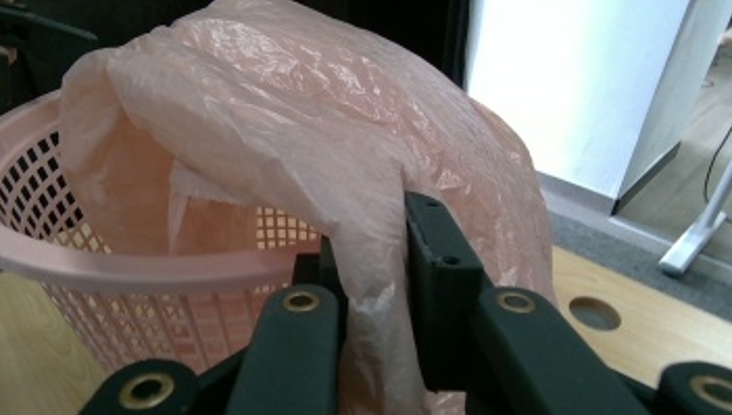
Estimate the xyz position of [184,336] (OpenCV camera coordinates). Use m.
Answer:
(-0.070, 0.050, 0.172)

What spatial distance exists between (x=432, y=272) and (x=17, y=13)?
0.953ft

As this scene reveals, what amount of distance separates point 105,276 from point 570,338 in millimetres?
135

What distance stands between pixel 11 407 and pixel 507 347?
18.50 inches

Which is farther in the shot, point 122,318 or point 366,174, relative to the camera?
point 122,318

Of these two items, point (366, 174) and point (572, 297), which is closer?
point (366, 174)

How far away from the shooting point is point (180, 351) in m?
0.177

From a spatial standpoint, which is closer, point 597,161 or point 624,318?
point 624,318

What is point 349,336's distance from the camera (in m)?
0.081

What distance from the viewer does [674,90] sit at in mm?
1726

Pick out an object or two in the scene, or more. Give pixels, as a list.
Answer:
- film [297,101]

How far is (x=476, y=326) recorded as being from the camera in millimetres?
71

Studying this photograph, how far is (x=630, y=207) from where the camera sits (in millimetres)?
1842

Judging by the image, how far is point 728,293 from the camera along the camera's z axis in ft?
4.786

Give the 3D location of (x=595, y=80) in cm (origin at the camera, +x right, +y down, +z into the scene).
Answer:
(81.5, -45.4, 165.1)

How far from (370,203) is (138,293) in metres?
0.092

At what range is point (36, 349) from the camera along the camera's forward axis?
1.378 feet

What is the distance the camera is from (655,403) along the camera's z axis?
0.057 m
